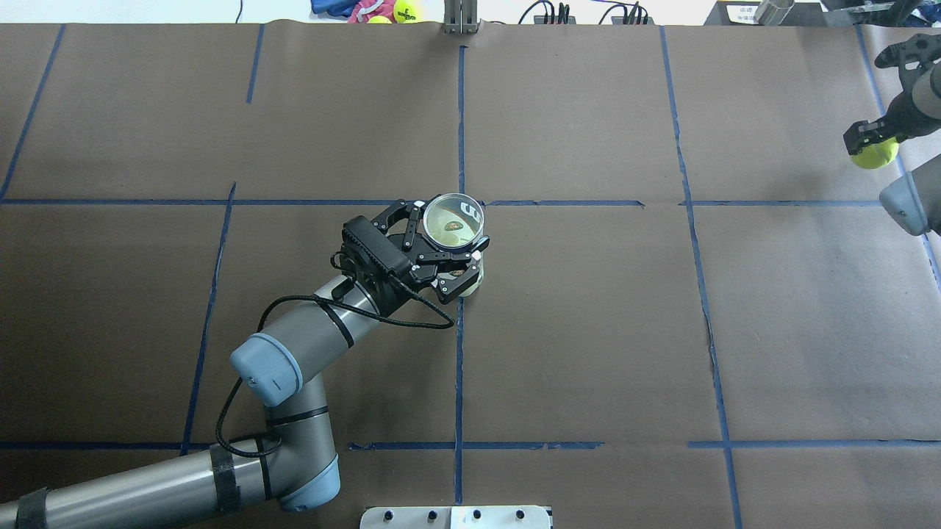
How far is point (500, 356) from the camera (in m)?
0.801
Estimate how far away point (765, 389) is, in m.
0.789
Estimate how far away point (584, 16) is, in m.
1.183
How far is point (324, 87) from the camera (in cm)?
98.2
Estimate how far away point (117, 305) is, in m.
0.823
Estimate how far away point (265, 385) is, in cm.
51.9
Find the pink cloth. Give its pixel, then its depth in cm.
(387, 9), 114.8 cm
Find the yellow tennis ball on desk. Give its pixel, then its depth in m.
(405, 11), 1.123 m
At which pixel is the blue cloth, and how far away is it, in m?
(345, 7), 1.170 m
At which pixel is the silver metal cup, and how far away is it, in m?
(770, 12), 1.075 m
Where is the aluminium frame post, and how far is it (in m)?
(460, 18), 0.994 m
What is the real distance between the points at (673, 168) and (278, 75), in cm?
75.8
